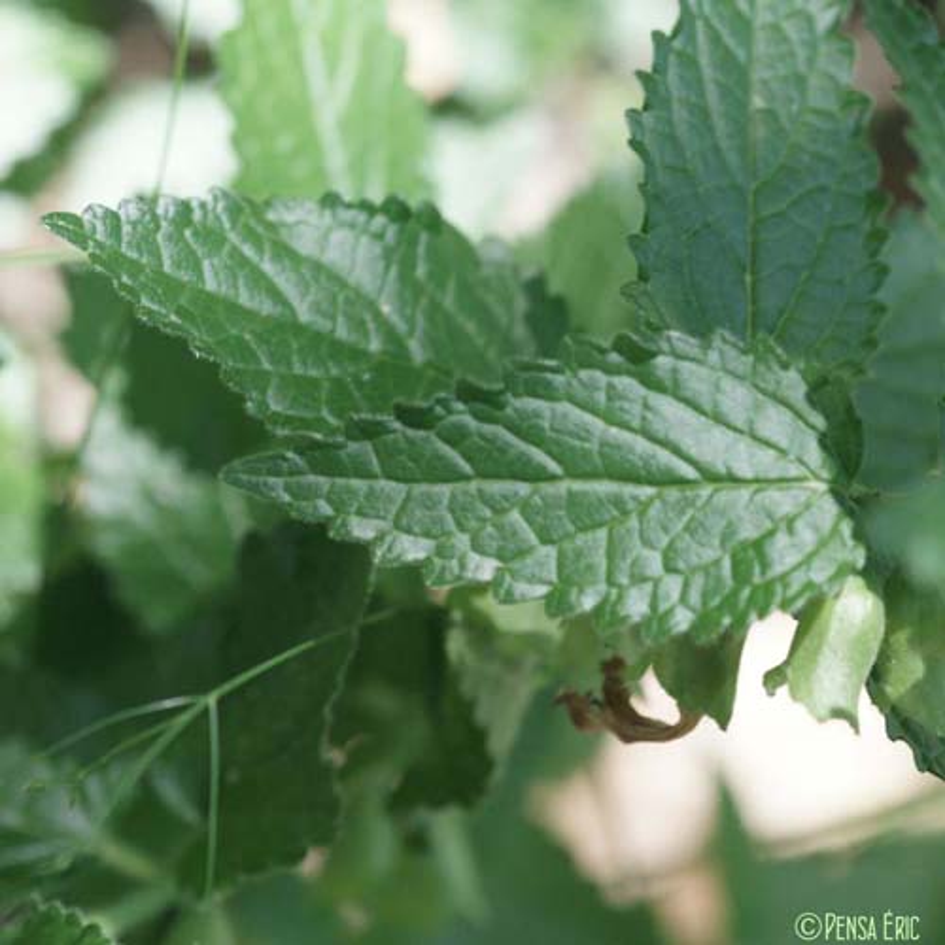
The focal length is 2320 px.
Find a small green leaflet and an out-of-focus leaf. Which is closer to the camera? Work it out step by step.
Small green leaflet: pixel (600, 486), depth ≈ 17.3 cm
Out-of-focus leaf: pixel (286, 696), depth ≈ 20.3 cm
Compare the depths: 17.3 < 20.3
Closer: small green leaflet
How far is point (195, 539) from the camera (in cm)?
26.7
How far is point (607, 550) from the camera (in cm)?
17.2
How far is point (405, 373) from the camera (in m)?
0.192
